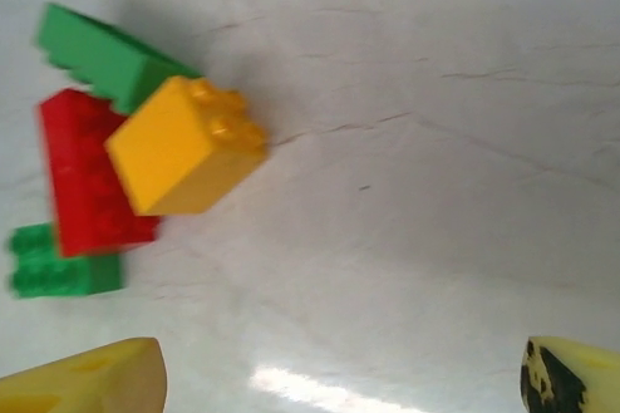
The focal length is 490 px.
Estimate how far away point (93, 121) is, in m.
0.19
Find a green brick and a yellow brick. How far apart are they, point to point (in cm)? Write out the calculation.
Green brick: pixel (123, 69), depth: about 17.6 cm
Yellow brick: pixel (191, 143), depth: about 15.9 cm
Gap across the image: about 4.0 cm
Depth gap = 17.6 - 15.9 = 1.7 cm
Total distance = sqrt(gap across the image^2 + depth gap^2) = sqrt(4.0^2 + 1.7^2) = 4.3 cm
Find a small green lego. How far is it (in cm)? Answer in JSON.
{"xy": [43, 275], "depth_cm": 20.6}
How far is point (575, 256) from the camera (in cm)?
13.6
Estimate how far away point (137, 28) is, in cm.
21.8
